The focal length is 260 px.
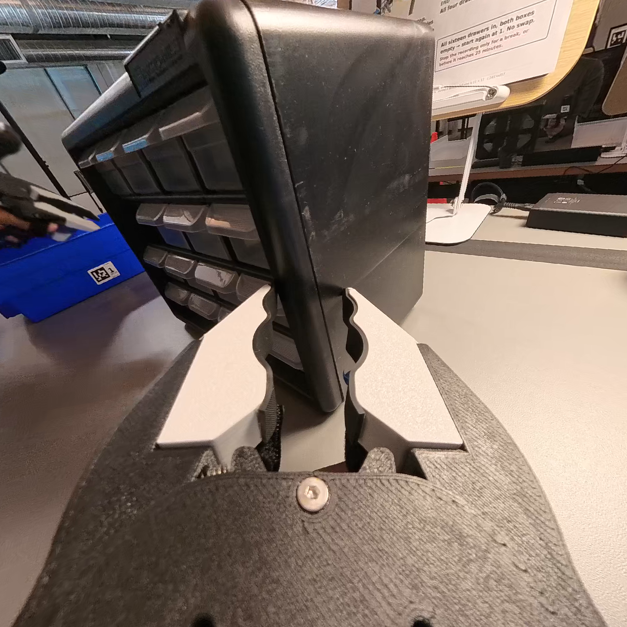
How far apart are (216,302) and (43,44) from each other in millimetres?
7023

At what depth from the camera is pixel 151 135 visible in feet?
0.437

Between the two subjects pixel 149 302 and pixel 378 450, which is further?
pixel 149 302

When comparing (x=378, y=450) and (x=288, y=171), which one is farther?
(x=288, y=171)

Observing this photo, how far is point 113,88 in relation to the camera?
132mm

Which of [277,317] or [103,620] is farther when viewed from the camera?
[277,317]

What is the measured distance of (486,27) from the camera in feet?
1.067

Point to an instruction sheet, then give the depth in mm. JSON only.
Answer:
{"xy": [492, 40], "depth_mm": 327}

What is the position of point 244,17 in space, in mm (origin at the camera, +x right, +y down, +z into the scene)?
(-21, -89, 79)

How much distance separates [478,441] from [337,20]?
0.157 m

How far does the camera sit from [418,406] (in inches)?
2.85

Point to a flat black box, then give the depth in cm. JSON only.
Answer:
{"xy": [580, 214], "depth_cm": 32.2}

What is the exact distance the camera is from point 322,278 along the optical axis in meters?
0.137

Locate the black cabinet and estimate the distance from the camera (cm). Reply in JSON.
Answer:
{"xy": [356, 152], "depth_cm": 13.1}

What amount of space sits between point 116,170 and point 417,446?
283 mm

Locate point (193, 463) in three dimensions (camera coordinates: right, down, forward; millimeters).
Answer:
(-27, 33, 58)

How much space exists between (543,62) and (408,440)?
0.471m

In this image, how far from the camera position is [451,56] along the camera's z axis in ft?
1.173

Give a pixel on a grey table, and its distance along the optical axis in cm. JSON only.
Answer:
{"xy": [508, 339], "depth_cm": 22.3}

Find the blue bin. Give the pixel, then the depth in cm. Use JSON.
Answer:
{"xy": [51, 271], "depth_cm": 43.3}

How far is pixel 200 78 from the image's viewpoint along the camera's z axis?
96mm

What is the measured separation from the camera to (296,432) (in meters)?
0.195

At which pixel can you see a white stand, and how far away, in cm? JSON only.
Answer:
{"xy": [454, 224], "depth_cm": 41.7}
